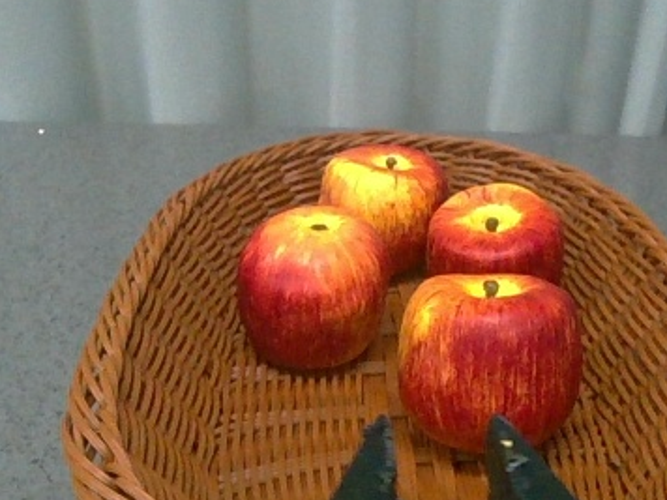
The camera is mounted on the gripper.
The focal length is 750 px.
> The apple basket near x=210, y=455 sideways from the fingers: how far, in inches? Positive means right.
-2.5
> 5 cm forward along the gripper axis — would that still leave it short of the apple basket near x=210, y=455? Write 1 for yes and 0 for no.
1
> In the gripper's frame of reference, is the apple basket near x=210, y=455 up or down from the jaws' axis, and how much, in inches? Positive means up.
-5.3
